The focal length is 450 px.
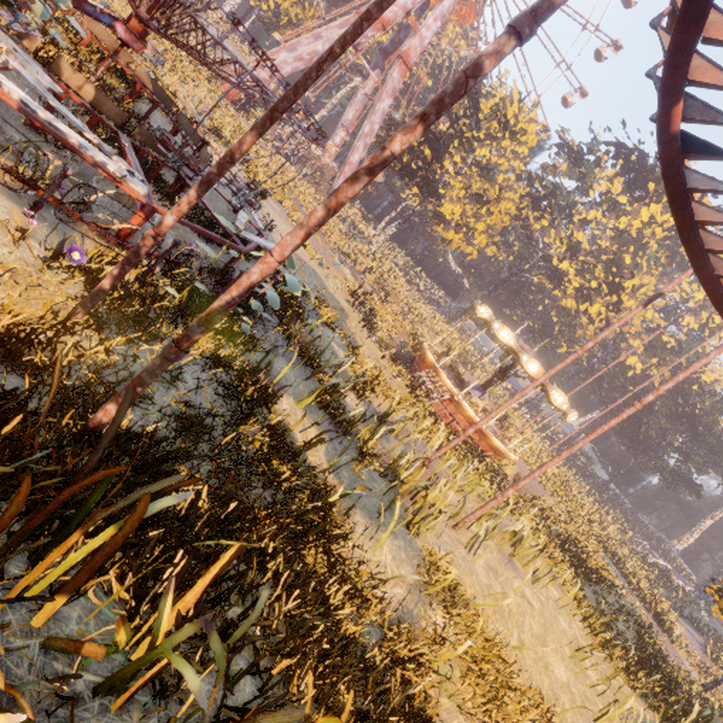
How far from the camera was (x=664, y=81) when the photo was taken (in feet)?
23.0

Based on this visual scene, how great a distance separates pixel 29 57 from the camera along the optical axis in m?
7.88

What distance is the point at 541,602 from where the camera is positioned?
12907 millimetres

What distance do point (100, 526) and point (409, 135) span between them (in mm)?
3775

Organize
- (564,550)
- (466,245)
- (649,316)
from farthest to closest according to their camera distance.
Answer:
(649,316), (466,245), (564,550)

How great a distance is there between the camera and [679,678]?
17392 mm

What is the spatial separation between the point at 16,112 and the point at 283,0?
51.8 meters

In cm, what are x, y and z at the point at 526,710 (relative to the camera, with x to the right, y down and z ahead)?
(314, 667, 923)

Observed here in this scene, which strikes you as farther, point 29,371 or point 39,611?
point 29,371

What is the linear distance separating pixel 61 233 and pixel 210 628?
24.8ft

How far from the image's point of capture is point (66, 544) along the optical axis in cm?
231

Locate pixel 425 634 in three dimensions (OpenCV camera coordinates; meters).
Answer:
(1.12, 4.84, 8.45)

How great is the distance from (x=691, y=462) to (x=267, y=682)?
2493 inches

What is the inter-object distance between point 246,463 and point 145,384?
10.4ft

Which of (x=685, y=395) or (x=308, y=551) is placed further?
(x=685, y=395)

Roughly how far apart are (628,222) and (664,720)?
47559 mm

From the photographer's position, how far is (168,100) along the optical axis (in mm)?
14198

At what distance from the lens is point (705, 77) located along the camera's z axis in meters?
6.87

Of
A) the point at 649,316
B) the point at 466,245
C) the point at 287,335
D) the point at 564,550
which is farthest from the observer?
the point at 649,316

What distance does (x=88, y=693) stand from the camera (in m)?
2.50

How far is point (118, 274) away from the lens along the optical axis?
18.6 ft

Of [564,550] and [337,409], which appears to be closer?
[337,409]

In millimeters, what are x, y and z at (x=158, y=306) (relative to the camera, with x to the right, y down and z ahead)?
(-3846, -1062, 8405)
